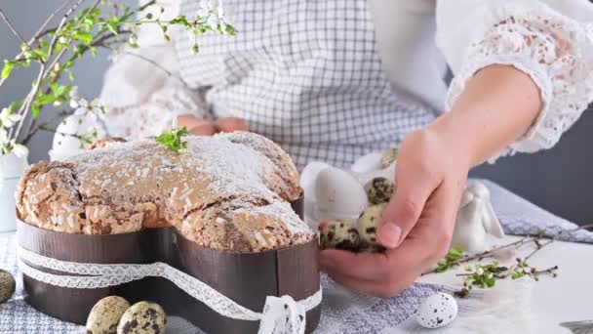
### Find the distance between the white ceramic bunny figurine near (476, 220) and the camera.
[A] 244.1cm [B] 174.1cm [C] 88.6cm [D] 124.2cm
C

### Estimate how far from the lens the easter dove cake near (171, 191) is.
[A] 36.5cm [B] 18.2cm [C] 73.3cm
C

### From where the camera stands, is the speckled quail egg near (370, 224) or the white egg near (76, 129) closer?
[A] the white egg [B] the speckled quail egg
B

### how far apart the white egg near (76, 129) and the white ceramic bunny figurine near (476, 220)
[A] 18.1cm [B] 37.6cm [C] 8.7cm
B

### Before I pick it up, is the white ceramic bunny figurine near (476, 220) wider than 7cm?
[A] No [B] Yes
A

